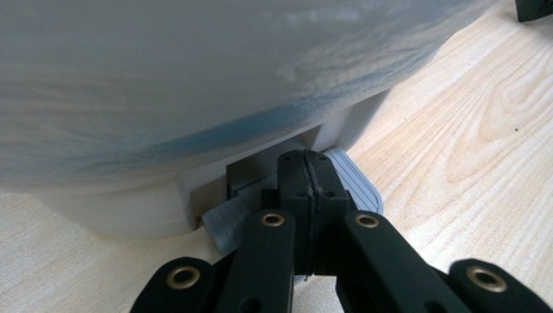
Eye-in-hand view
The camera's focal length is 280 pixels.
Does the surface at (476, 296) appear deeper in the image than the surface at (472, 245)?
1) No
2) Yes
1)
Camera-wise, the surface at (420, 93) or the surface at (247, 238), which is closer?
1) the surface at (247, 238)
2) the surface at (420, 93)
1)
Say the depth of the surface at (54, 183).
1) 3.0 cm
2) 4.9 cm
2)
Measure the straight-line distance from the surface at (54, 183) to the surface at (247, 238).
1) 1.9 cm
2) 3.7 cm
2)
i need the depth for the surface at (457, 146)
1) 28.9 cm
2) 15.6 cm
2)
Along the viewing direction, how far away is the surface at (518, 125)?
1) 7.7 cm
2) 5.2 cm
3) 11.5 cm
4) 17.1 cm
4)
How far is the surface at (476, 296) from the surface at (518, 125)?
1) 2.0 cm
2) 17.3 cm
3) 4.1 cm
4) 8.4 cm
2)
